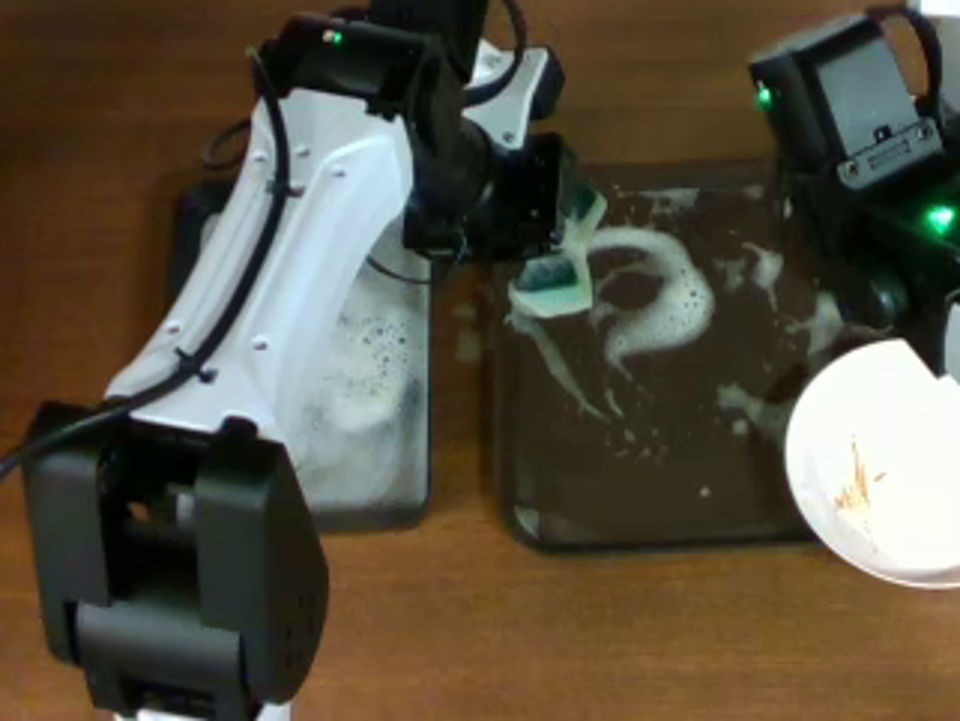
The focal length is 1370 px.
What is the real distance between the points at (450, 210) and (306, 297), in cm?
20.5
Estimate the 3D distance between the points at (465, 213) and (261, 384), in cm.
25.7
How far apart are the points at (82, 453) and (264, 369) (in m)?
0.070
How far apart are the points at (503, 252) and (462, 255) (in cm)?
2.4
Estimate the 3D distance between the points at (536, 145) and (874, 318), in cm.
29.0
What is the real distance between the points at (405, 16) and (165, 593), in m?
0.313
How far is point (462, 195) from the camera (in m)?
0.734
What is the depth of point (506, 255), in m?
0.795
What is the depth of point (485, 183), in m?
0.744
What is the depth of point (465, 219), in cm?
75.5
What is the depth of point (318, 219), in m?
0.560
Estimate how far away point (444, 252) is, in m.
0.795
